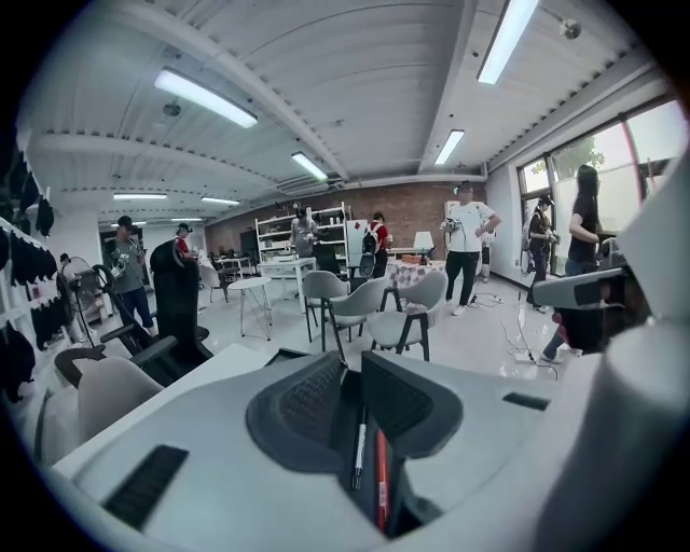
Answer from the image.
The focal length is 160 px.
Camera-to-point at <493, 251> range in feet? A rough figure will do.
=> About 11 ft
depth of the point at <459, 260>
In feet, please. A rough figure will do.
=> About 6 ft
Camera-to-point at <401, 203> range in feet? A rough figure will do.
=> About 13 ft
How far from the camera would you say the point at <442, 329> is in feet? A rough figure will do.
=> About 5 ft
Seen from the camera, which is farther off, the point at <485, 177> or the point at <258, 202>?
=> The point at <258, 202>
